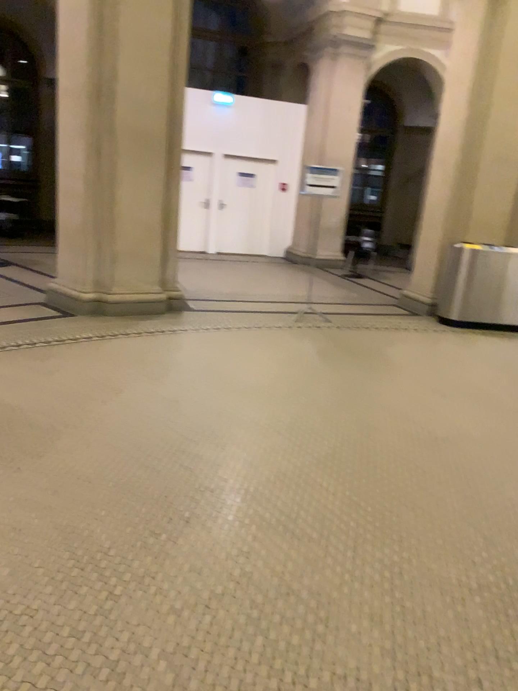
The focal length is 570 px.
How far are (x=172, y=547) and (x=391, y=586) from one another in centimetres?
90

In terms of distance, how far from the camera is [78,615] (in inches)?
77.4

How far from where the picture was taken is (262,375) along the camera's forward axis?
461 cm

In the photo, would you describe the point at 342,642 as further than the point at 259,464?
No

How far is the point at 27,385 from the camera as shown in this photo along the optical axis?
12.8ft

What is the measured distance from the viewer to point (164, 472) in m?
2.96

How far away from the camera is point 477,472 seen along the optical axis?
11.0ft

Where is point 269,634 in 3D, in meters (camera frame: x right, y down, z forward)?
(0.04, 1.02, 1.97)

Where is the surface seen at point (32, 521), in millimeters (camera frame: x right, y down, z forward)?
(-970, 787, 2449)

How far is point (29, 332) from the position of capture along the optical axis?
16.0 ft

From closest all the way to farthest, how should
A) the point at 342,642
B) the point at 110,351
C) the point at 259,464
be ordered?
the point at 342,642, the point at 259,464, the point at 110,351

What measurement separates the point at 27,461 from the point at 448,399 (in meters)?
3.14

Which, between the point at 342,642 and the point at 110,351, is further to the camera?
the point at 110,351

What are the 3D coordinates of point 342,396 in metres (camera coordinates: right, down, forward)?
(0.65, 0.45, 4.34)

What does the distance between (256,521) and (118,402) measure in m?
1.55

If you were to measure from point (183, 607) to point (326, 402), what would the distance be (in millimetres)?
2338

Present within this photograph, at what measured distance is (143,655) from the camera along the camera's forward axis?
1833 mm

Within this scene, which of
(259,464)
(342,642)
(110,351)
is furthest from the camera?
(110,351)

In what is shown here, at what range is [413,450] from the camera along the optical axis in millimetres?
3516

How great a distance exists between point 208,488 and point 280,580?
2.38ft

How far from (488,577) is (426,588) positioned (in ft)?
1.06

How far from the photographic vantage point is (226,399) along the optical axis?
13.2 ft
